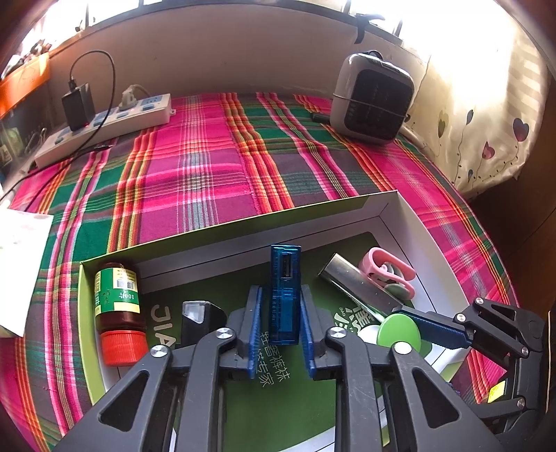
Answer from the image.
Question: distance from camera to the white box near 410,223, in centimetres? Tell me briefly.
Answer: Looks like 15.7 centimetres.

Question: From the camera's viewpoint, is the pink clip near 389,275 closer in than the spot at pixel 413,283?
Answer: Yes.

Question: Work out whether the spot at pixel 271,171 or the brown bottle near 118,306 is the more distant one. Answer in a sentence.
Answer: The spot at pixel 271,171 sits farther back.

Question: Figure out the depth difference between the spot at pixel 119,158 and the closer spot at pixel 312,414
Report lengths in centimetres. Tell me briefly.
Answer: About 9.6 centimetres further away.

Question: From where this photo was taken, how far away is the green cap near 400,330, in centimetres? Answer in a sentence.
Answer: That's 9.8 centimetres.

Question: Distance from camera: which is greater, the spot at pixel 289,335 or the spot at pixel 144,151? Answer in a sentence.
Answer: The spot at pixel 144,151 sits farther back.

